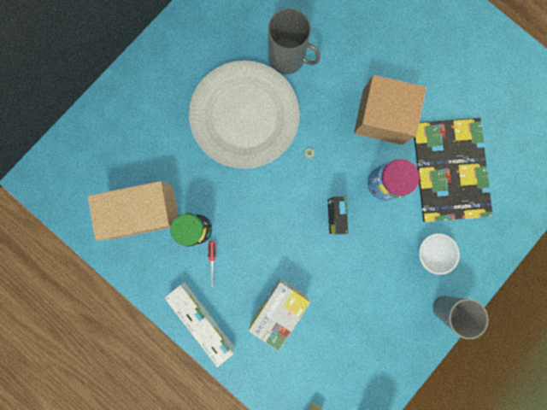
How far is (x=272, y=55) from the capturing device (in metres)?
0.716

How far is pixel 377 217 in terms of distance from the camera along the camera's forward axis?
0.748 metres

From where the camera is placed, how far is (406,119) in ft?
2.254

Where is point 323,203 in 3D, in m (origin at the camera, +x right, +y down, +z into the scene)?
(0.118, -0.003, 0.748)

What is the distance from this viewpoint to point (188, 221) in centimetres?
63.5

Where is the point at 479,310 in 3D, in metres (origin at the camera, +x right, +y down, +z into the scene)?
(0.432, 0.221, 0.663)

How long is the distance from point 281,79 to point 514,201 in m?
0.625

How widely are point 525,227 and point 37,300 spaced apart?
176.9 centimetres

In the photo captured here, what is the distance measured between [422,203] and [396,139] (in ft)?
0.534

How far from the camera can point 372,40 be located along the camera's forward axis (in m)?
0.777

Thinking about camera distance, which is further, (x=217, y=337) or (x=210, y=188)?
(x=210, y=188)

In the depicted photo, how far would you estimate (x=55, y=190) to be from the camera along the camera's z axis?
74.0 cm

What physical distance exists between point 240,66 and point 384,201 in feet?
1.528

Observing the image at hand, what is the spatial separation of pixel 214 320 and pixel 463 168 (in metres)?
0.683

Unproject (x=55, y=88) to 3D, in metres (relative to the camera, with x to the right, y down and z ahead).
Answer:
(-0.469, -0.251, 0.681)

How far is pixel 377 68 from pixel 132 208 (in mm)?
653

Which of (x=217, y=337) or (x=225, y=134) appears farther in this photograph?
(x=225, y=134)

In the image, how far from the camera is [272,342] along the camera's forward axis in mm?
661

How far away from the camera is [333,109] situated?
0.764 meters

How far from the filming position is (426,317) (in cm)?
73.5
